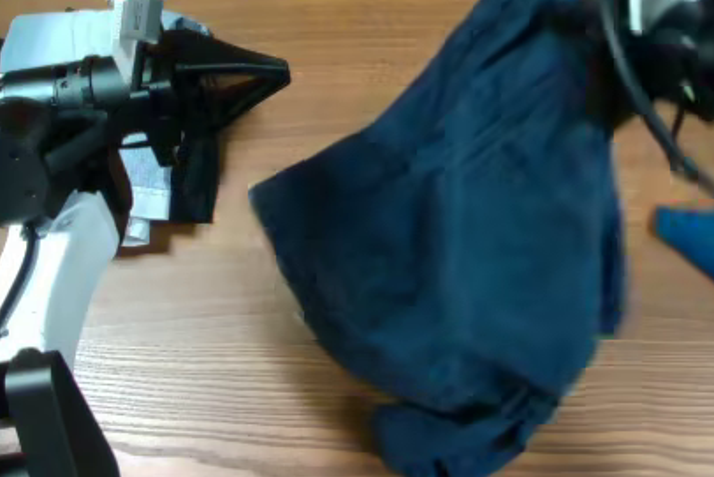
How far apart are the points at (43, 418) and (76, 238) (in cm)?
15.5
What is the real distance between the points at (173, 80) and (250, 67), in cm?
5.7
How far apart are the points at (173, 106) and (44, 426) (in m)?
0.23
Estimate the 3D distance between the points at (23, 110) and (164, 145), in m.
0.09
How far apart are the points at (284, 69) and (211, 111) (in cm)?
6.2
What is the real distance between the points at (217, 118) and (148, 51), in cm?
6.5
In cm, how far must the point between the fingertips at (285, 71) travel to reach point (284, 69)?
0.5
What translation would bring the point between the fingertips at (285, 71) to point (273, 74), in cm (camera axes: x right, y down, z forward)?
-0.8, 0.4, -0.5
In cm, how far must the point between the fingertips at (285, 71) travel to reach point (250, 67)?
2.8
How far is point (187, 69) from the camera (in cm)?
55.1
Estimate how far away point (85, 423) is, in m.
0.46
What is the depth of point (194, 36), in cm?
57.3
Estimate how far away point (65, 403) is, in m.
0.44
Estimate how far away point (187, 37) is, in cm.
56.9
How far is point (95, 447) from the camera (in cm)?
47.3
